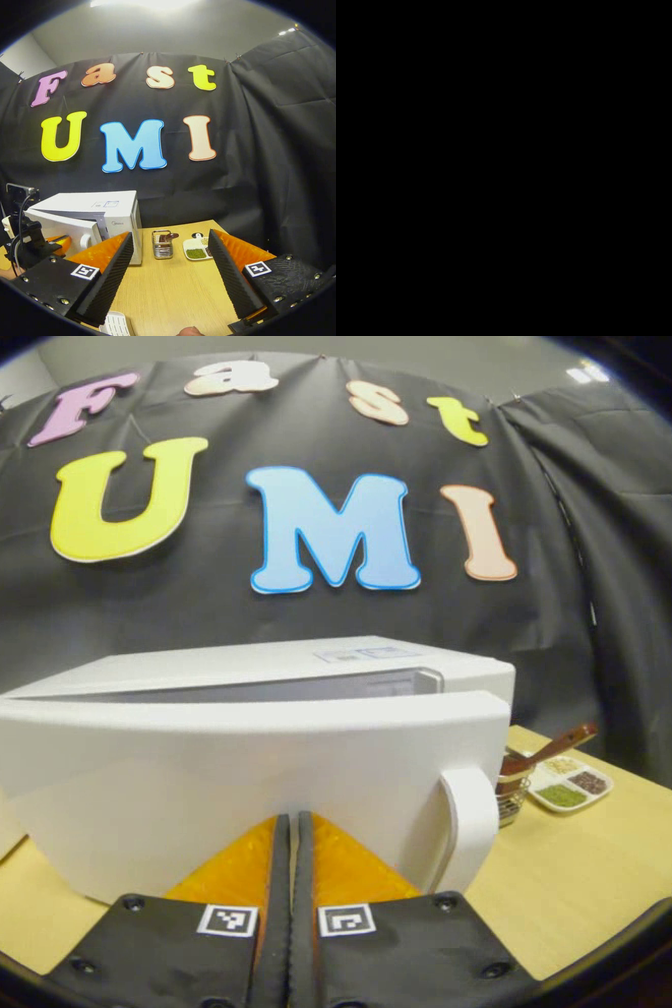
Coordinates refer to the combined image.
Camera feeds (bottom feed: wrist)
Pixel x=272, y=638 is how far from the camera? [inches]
23.3 in

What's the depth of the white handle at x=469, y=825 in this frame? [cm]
13.4 cm

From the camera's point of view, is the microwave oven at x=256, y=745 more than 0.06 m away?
yes

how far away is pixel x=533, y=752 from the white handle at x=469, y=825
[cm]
59.5 cm

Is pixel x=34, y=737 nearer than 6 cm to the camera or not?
no

